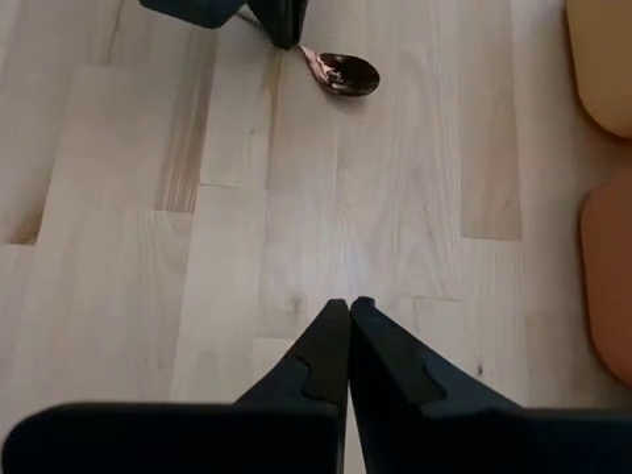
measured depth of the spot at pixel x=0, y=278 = 10 inches
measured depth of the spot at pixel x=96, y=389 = 10 inches
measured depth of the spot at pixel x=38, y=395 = 10 inches
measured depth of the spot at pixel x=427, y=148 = 13 inches
